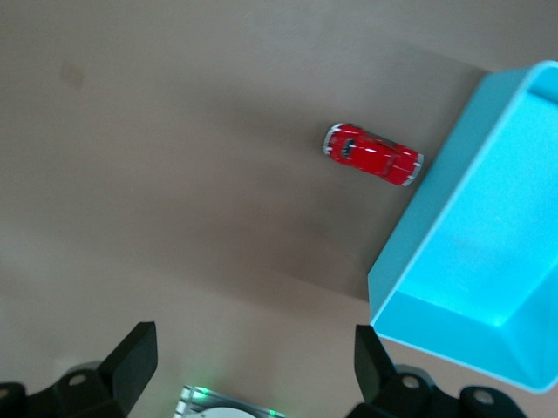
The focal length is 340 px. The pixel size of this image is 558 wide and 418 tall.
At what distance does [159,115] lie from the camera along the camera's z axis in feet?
1.362

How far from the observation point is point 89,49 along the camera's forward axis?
39.1cm

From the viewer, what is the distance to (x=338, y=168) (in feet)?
1.390

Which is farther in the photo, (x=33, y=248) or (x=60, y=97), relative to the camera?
(x=33, y=248)

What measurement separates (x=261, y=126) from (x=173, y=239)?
0.687 feet

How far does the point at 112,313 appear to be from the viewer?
0.553m

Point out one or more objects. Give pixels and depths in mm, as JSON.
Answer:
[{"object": "red beetle toy", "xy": [373, 154], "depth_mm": 379}, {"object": "blue box", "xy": [488, 261], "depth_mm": 454}]

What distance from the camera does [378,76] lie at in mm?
377

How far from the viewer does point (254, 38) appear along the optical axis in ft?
1.222

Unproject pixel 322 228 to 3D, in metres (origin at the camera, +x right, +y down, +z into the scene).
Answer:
(0.055, 0.025, 0.457)

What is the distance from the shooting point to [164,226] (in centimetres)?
47.8

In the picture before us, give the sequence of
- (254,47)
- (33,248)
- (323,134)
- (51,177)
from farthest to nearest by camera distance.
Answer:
1. (33,248)
2. (51,177)
3. (323,134)
4. (254,47)

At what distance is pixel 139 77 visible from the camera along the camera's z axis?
399mm

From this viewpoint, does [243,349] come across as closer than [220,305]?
No

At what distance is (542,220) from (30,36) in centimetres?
66.3

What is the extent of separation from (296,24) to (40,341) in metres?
0.665

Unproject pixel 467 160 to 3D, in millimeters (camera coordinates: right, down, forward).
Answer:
(179, -48, 322)

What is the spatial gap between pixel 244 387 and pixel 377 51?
0.566 metres
